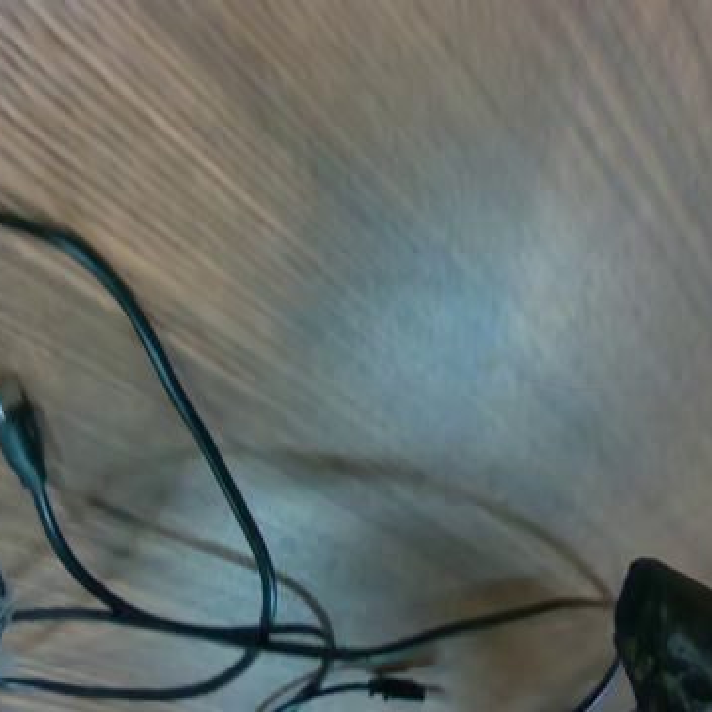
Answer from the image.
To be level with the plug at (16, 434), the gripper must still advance 2.3 in.
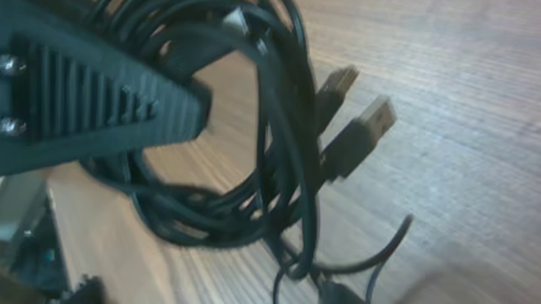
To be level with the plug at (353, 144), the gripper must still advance 2.2 in.
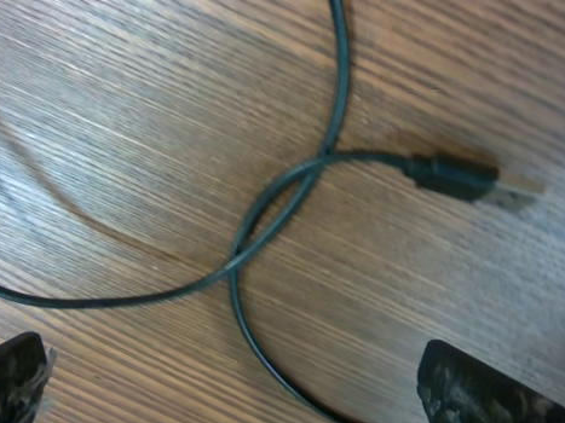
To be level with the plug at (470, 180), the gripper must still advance 1.5 in.
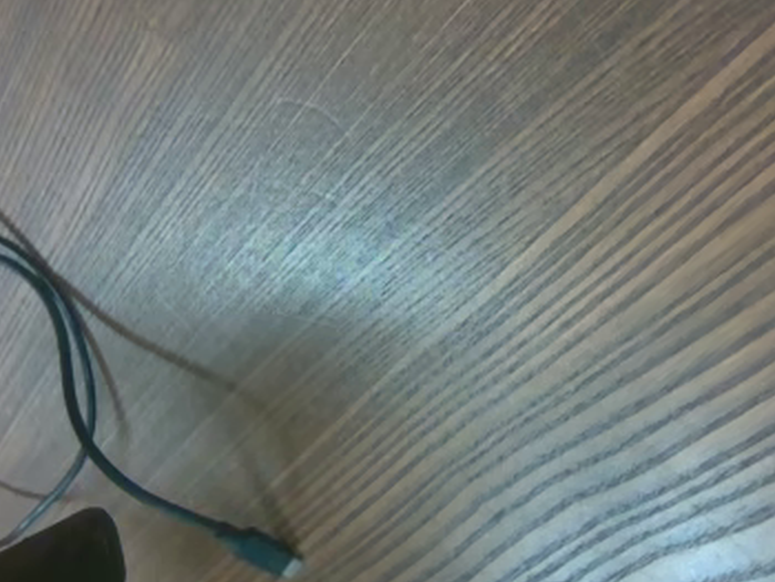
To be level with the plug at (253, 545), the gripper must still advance 5.9 in.
